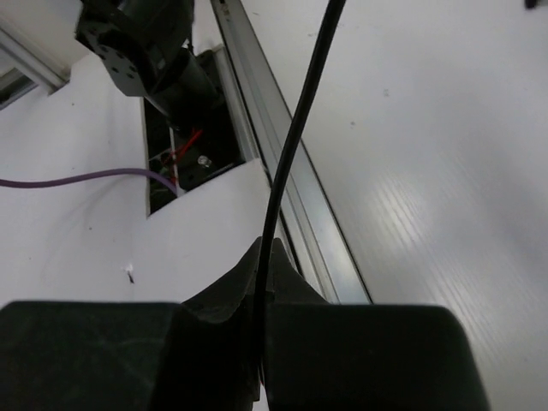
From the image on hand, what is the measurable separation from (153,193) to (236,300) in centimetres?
29.7

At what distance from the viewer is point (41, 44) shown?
529 millimetres

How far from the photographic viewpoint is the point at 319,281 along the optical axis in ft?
0.783

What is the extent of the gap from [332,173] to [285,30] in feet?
0.714

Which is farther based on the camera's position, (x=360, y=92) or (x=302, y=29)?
(x=302, y=29)

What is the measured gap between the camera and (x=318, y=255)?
9.76 inches

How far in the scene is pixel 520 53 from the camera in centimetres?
25.8

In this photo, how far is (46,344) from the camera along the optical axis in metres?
0.031

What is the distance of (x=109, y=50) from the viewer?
0.257m

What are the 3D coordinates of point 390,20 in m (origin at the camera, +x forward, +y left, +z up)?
(0.333, -0.108, 0.183)

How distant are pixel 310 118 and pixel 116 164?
0.241m

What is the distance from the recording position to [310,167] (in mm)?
288

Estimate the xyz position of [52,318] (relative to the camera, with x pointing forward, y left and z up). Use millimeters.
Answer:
(33, 23, -11)

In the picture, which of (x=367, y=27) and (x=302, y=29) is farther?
(x=302, y=29)

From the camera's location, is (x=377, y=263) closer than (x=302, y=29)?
Yes

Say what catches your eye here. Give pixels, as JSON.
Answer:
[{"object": "cable", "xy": [300, 128]}]

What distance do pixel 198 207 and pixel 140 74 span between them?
0.122 metres

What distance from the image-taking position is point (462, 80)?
26.7cm
